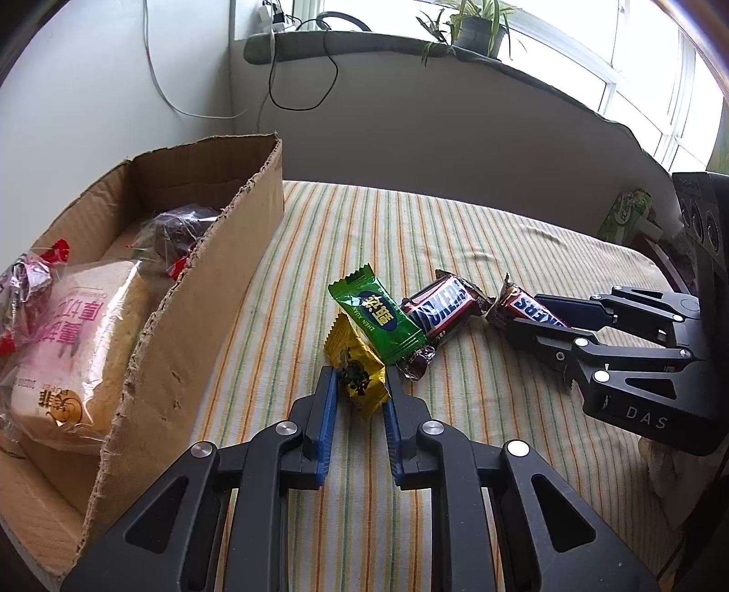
Operator: If I'm looking through this camera, how far away is the surface at column 285, row 385?
[1] 114 centimetres
[2] 26 centimetres
[3] 54 centimetres
[4] 12 centimetres
Robot: [4] 12 centimetres
Operator: distance camera the surface at column 118, row 316
[1] 20 centimetres
[2] 40 centimetres
[3] 10 centimetres
[4] 5 centimetres
Robot: [3] 10 centimetres
Operator: From the camera, how far is the surface at column 462, row 400?
[1] 13 centimetres
[2] 19 centimetres
[3] 8 centimetres
[4] 5 centimetres
Robot: [1] 13 centimetres
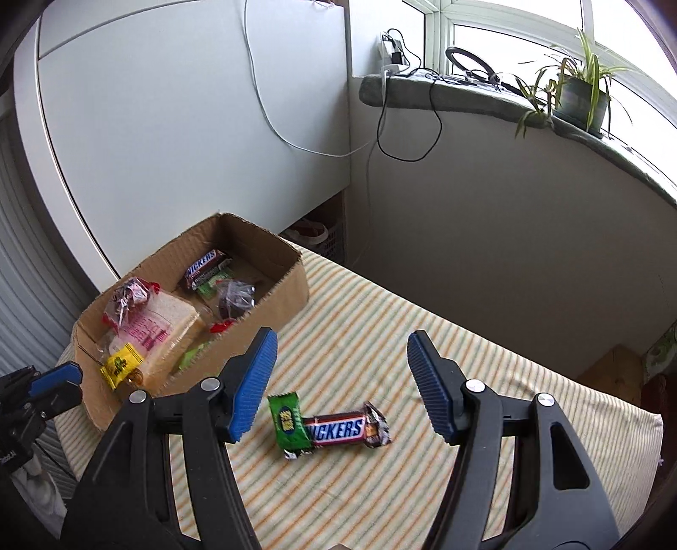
Operator: If I'm looking through this camera, how far away is the surface at column 369, row 370?
[1] 22 centimetres
[2] 39 centimetres
Robot: [1] 22 centimetres
Operator: distance camera the surface at column 166, row 358
[1] 45 centimetres
[2] 19 centimetres
[3] 29 centimetres
Robot: [2] 19 centimetres
Operator: From the camera, how far is the surface at column 300, row 394?
[1] 21 centimetres
[2] 12 centimetres
Robot: [1] 21 centimetres
